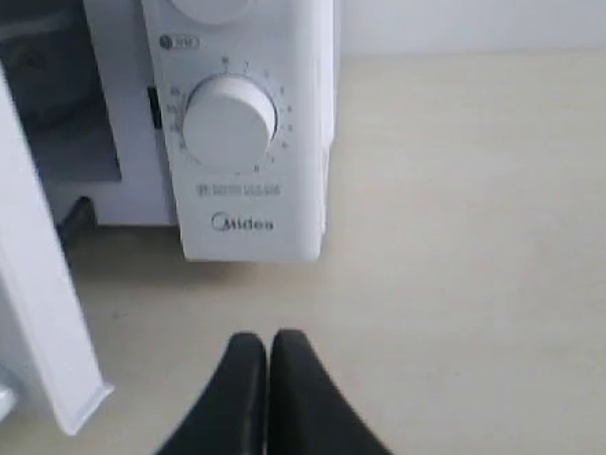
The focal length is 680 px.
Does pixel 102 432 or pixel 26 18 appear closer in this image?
pixel 102 432

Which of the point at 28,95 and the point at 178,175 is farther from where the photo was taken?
the point at 28,95

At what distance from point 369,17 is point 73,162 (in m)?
0.336

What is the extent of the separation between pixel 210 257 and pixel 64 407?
5.70 inches

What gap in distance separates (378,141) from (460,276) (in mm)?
168

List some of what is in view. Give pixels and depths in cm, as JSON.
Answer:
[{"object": "table", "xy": [521, 243], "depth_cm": 43.3}]

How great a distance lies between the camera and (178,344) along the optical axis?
376 millimetres

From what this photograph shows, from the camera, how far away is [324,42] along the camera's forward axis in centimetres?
34.6

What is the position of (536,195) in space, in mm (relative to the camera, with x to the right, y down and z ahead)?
(159, -22, 472)

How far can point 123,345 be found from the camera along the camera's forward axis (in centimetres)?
37.7

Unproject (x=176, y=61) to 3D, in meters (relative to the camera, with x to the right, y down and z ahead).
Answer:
(-0.061, -0.080, 0.322)

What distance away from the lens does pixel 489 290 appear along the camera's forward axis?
15.76 inches

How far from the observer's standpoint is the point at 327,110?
389mm

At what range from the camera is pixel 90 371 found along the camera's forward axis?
0.933 feet

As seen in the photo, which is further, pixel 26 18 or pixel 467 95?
pixel 467 95

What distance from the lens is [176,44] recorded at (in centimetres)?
31.7

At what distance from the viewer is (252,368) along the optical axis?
0.329ft

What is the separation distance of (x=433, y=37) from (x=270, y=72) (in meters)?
0.376
